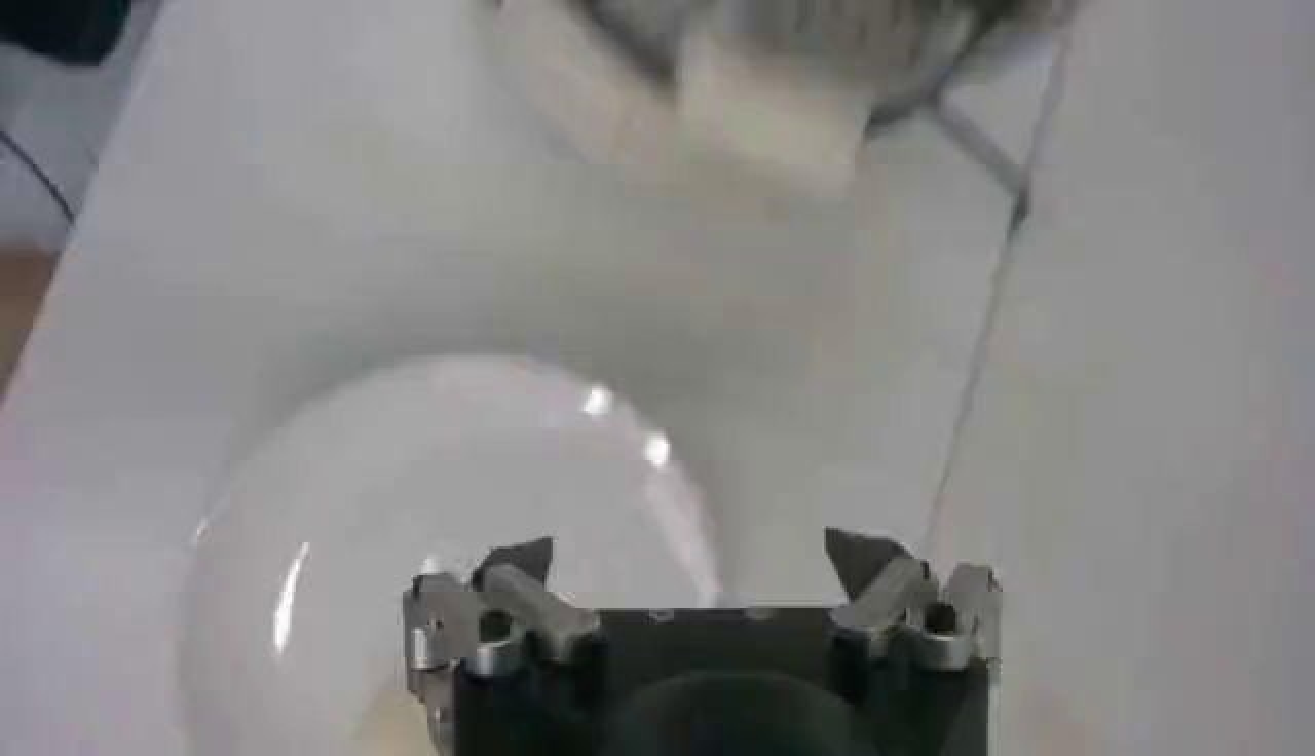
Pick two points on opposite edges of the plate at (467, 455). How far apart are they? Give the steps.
Real span: about 29.2 cm
Edges: (179, 651), (663, 433)
Span in pixels = sqrt((663 - 179)^2 + (651 - 433)^2) = 531 px
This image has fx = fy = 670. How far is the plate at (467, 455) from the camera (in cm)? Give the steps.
Depth = focal length * real span / span in pixels = 670 * 29.2 / 531 = 36.8 cm
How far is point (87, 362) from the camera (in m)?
0.349
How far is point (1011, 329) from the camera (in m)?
0.523
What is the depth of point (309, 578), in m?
0.380
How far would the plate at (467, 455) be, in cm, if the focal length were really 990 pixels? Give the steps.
Depth = focal length * real span / span in pixels = 990 * 29.2 / 531 = 54.4 cm
